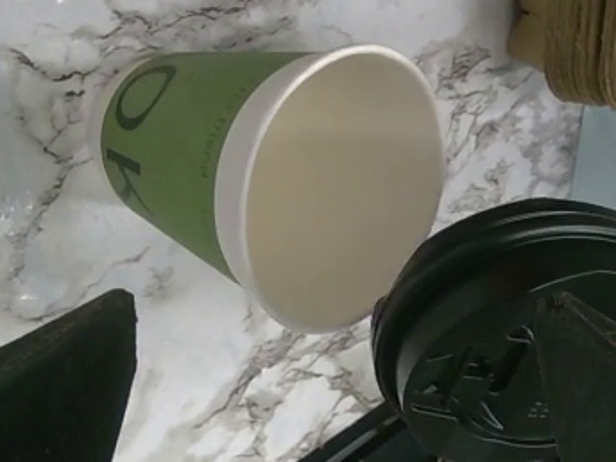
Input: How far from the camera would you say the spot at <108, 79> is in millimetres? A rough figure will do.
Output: 267 millimetres from the camera.
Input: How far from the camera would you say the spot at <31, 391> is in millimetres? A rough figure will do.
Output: 107 millimetres from the camera.
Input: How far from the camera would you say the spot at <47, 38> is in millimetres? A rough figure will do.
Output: 248 millimetres from the camera.
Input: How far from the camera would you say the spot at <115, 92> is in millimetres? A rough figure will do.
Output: 259 millimetres from the camera.
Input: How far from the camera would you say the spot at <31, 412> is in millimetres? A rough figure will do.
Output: 106 millimetres from the camera.
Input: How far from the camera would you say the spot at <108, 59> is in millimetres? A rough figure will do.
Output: 265 millimetres from the camera.
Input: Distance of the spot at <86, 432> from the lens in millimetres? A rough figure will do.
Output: 126 millimetres or so.
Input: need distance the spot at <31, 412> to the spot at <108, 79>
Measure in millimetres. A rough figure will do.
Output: About 184 millimetres, straight-line.
